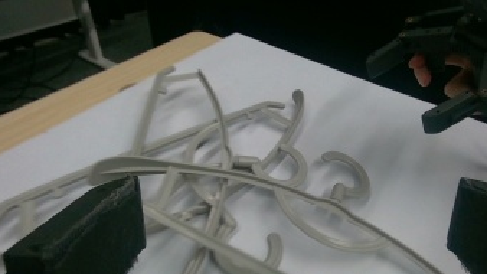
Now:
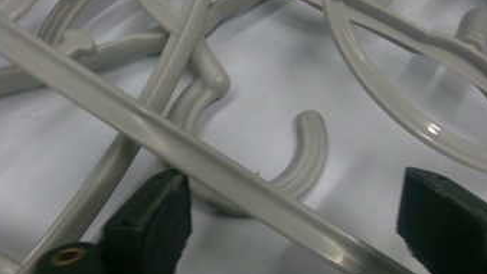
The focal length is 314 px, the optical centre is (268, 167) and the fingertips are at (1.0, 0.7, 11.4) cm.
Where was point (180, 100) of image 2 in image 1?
[217, 233]
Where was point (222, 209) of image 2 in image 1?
out of view
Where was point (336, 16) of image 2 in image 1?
[278, 193]
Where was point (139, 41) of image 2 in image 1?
[196, 209]
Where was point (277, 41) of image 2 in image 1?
[255, 201]
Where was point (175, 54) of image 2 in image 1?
[216, 216]
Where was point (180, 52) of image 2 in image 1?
[218, 215]
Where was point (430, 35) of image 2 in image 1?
[316, 198]
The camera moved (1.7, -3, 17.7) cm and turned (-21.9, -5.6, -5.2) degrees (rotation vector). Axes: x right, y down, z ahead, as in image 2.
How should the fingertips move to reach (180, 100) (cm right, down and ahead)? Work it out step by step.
Same point in image 1: (217, 233)
Lens distortion: small
Corrected for the turn = (217, 233) rotated by (21.9, 5.6, 5.2) degrees = (248, 108)
Shift in x = 248 - 180 = 68 px
Pixels from centre = 248 - 268 = -20 px
Depth = (focal length × move right - pixels from centre × move ahead) / shift = (314 × 1.7 - (-20) × 17.7) / 68 = (533.8 - (-354)) / 68 = 887.8 / 68 = 13.1 cm
Right of the camera = (x - centre x) × depth / focal length = (180 - 268) × 13.1 / 314 = -3.7 cm
Down from the camera = (y - centre y) × depth / focal length = (100 - 167) × 13.1 / 314 = -2.8 cm
Offset = (right, down, depth) - fingertips = (-3.7, -2.8, 13.1) - (1.0, 0.7, 11.4) = (-4.7, -3.5, 1.7) cm
Between the fingers? no
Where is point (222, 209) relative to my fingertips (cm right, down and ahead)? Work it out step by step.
Same point in image 1: out of view, so can't triangulate
Estimated depth ≈ 11.9 cm
Right of the camera = (x - centre x) × depth / focal length = (222 - 268) × 11.9 / 314 = -1.7 cm
Down from the camera = (y - centre y) × depth / focal length = (209 - 167) × 11.9 / 314 = 1.6 cm
Offset = (right, down, depth) - fingertips = (-1.7, 1.6, 11.9) - (1.0, 0.7, 11.4) = (-2.7, 0.9, 0.5) cm
Between the fingers? maybe
